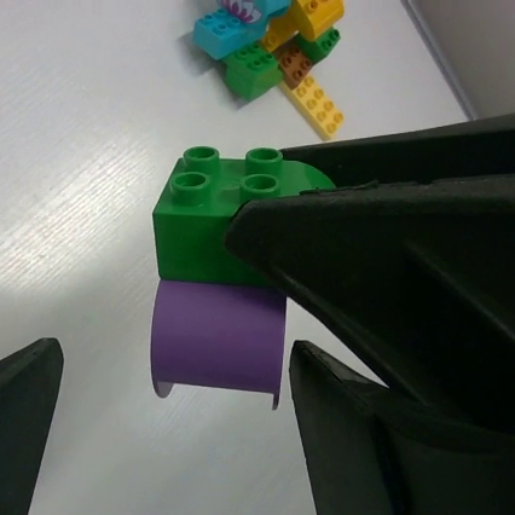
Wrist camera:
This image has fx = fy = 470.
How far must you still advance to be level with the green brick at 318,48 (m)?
0.373
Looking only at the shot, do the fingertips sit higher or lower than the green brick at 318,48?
Lower
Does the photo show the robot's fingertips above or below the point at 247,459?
Above
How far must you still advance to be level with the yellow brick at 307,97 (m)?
0.365
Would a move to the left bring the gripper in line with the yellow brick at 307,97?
No
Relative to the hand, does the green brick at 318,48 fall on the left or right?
right
